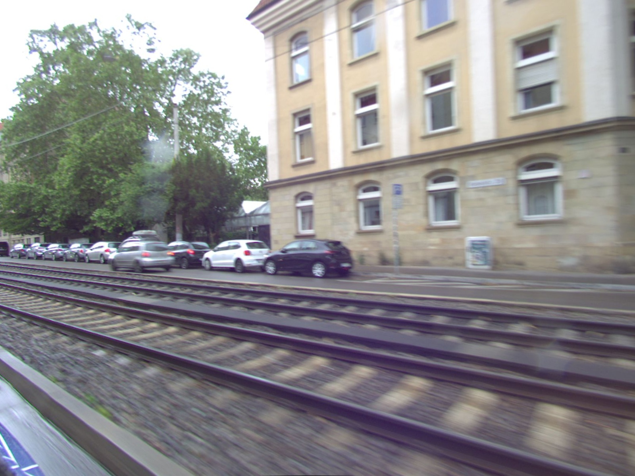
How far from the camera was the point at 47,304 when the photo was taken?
36.0 feet

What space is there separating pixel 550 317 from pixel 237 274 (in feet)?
42.2

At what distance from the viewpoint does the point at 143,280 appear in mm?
15717

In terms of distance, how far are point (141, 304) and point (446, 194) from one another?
39.9 feet

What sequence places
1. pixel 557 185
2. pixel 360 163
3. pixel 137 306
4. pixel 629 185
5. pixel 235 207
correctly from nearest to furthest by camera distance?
pixel 137 306, pixel 629 185, pixel 557 185, pixel 360 163, pixel 235 207

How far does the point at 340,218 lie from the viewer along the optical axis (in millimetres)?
19507

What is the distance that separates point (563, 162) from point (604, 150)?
1.13m

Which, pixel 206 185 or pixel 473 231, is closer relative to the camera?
pixel 473 231

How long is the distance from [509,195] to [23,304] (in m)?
16.2

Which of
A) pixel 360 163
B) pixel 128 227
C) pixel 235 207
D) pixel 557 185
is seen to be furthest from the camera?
pixel 128 227

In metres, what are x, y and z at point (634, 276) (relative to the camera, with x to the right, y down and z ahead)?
(9.82, 1.16, 12.44)

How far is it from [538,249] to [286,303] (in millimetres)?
9524

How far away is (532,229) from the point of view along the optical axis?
14.1 meters

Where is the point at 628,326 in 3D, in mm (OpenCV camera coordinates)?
(4994, 1383, 6454)

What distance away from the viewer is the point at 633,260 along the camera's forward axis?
12441 mm

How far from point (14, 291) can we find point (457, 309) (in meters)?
15.2

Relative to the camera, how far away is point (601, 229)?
507 inches

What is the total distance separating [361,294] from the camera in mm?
11185

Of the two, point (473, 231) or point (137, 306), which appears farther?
point (473, 231)

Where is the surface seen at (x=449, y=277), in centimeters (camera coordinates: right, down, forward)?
(464, 136, 1398)

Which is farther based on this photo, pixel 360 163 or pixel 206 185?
pixel 206 185

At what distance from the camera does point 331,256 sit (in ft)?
47.9

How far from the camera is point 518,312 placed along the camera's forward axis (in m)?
7.63
